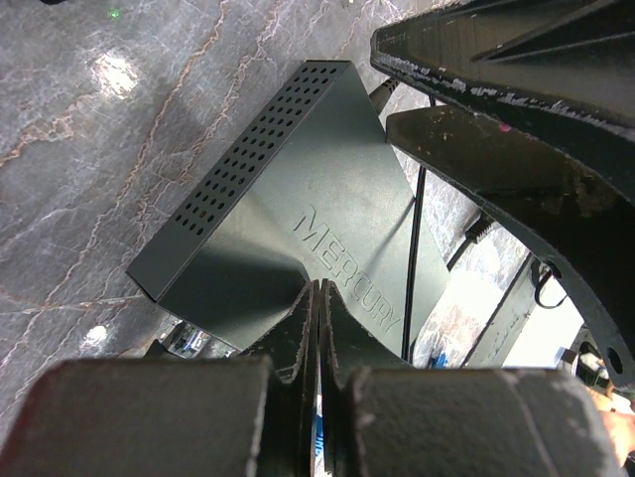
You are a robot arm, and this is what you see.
how far point (416, 85) from point (316, 363)
In cm, please. No need to be exact. Number only.
9
point (50, 46) further from lens than point (395, 286)
no
Give the depth of point (465, 58) relative to the camera. In cm, please. No need to be exact. Number only.
10
please estimate depth for point (612, 240)
In cm, please. No need to be exact. Number only.
12
distance point (465, 58) and point (50, 46)
In cm, please. No need to be exact. Number only.
11
